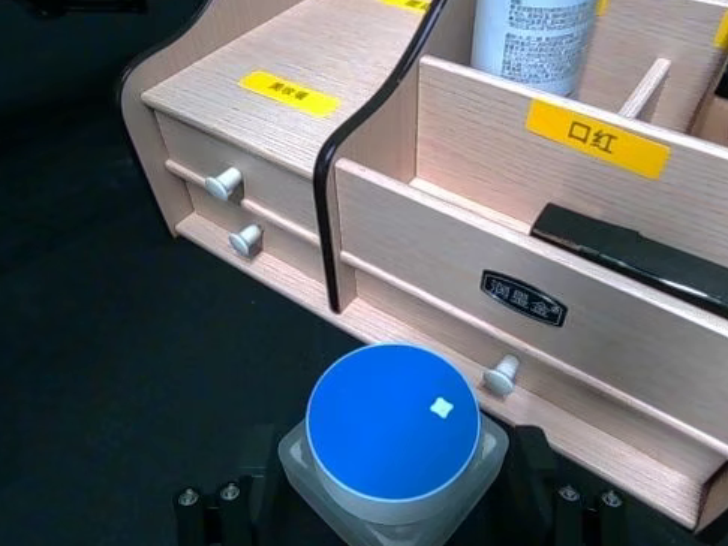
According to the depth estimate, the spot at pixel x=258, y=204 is 26.4 cm from the camera.
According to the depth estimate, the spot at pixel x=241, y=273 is 29.6 cm from the camera.
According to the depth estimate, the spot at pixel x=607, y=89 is 25.2 cm from the camera.
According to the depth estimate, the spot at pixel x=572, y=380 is 21.4 cm from the camera.
